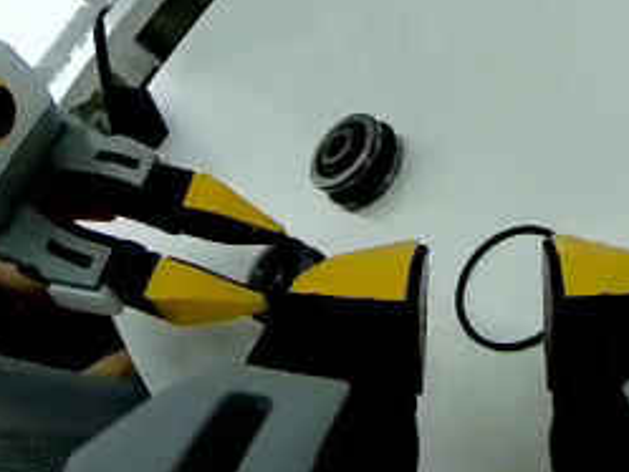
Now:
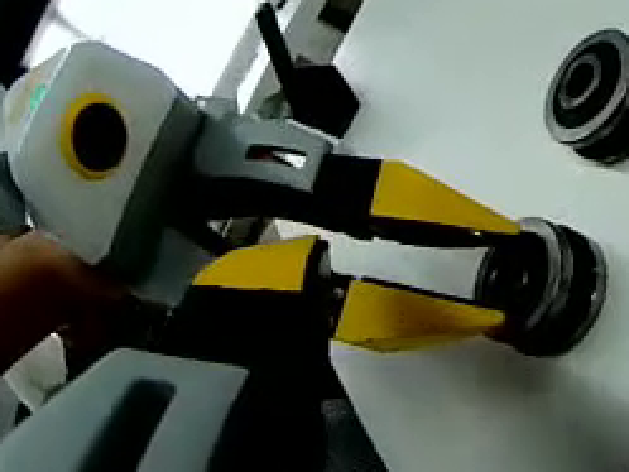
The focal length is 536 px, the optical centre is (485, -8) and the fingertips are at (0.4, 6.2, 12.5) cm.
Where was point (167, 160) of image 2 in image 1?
[36, 149]
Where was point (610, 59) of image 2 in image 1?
[359, 134]
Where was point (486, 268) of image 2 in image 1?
[257, 263]
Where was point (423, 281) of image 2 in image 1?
[212, 265]
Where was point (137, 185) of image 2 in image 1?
[12, 160]
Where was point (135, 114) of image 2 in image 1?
[23, 104]
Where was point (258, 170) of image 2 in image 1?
[103, 168]
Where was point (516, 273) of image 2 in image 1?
[274, 272]
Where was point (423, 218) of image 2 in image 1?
[226, 213]
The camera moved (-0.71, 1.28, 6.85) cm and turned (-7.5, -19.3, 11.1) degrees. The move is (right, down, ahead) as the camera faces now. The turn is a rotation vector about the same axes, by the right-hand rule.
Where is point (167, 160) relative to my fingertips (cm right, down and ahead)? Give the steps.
In image 1: (36, 149)
Lens distortion: too large to triangulate
Estimated depth ≈ 15.3 cm
Right of the camera ≈ -10.8 cm
Down from the camera ≈ 5.7 cm
From the fingertips = (right, down, depth) - fingertips = (-10.8, 5.7, 15.3) - (0.4, 6.2, 12.5) = (-11.2, -0.5, 2.8) cm
Between the fingers? no
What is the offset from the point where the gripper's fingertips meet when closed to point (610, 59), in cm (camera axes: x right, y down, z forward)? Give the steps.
In image 1: (359, 134)
Lens distortion: too large to triangulate
Estimated depth ≈ 16.4 cm
Right of the camera = (x - centre x) × depth / focal length = (610 - 485) × 16.4 / 536 = 3.8 cm
Down from the camera = (y - centre y) × depth / focal length = (59 - (-8)) × 16.4 / 536 = 2.0 cm
From the fingertips = (right, down, depth) - fingertips = (3.8, 2.0, 16.4) - (0.4, 6.2, 12.5) = (3.4, -4.2, 3.9) cm
Between the fingers? no
